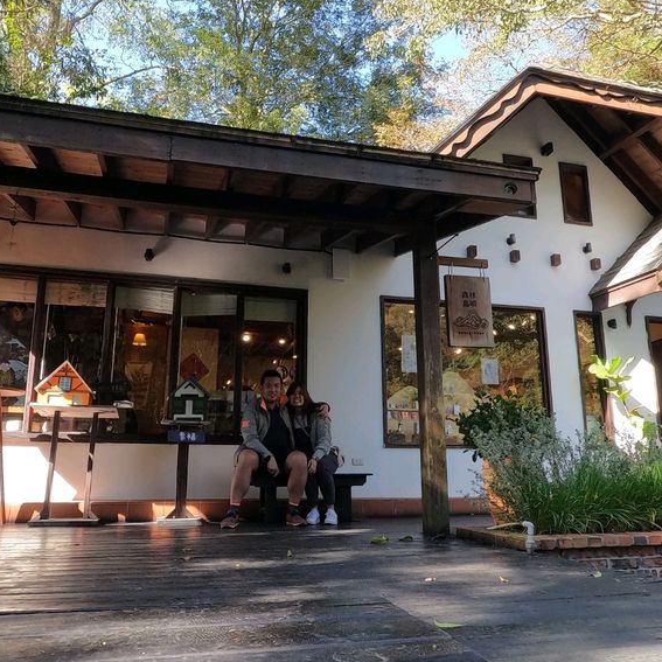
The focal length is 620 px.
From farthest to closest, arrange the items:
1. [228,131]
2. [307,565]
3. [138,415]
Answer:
[138,415], [228,131], [307,565]

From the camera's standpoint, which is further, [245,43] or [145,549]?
[245,43]

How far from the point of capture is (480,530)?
13.3ft

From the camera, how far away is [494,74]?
14196mm

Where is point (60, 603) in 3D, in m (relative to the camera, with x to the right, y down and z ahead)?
(-0.98, 0.99, 2.23)

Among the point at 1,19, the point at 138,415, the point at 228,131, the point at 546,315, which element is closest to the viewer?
the point at 228,131

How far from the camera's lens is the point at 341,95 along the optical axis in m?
16.0

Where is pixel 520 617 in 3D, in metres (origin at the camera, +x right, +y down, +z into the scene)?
(0.65, 0.98, 2.12)

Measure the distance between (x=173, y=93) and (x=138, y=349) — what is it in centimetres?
1152

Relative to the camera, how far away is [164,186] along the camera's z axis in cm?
423

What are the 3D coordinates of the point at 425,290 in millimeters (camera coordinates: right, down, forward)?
(691, -298, 4537)

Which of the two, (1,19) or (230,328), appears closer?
(230,328)

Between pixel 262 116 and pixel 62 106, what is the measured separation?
11951 millimetres

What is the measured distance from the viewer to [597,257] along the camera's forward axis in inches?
295

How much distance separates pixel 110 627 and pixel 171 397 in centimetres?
380

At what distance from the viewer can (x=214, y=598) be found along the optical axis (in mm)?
2325

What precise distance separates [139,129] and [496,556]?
3.15 m

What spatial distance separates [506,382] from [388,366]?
1.48 m

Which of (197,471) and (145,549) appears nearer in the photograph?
(145,549)

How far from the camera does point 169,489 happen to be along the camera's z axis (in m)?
5.56

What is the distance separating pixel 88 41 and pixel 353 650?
1603 centimetres

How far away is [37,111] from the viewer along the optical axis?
11.3ft

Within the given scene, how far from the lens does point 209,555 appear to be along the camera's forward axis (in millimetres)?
3350
